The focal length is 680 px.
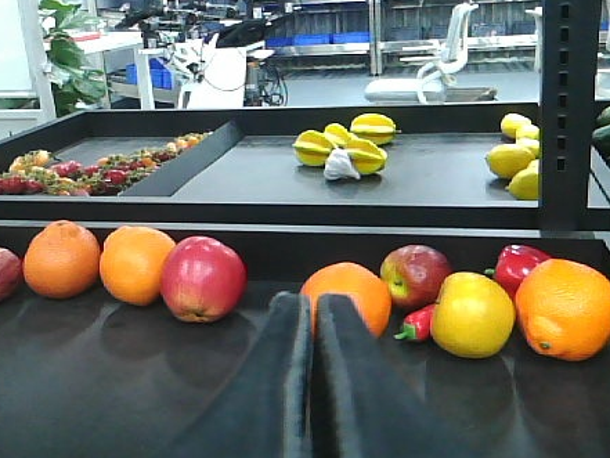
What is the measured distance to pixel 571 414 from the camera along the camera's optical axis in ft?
1.865

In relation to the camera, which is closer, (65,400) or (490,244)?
(65,400)

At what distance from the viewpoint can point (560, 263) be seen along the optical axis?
66.5cm

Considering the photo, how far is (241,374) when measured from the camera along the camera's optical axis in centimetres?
9.1

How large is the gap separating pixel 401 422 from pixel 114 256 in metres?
0.782

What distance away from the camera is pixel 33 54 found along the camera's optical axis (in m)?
1.655

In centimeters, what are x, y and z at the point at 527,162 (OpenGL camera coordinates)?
(33.7, 10.1, -103.2)

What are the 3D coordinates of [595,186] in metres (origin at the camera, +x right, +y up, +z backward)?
(0.362, 0.054, -0.853)

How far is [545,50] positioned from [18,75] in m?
1.381

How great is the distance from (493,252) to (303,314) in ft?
2.264

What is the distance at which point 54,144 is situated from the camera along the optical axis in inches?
65.24

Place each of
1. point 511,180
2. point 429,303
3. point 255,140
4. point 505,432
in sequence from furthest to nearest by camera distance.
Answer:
point 255,140 > point 511,180 > point 429,303 > point 505,432

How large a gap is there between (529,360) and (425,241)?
188 mm

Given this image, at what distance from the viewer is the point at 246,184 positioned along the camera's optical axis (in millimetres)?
1136

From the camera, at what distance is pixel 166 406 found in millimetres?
590

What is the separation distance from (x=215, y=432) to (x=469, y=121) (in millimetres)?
1353

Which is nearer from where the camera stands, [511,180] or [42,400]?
[42,400]

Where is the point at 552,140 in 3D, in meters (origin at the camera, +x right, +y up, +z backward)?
(0.275, 0.099, -0.757)

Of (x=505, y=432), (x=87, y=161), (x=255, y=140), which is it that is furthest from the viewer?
(x=87, y=161)

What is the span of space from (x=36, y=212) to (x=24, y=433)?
51.4 cm

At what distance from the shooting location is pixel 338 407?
0.082m

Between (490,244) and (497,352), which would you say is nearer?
(497,352)

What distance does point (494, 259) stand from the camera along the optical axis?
30.22 inches
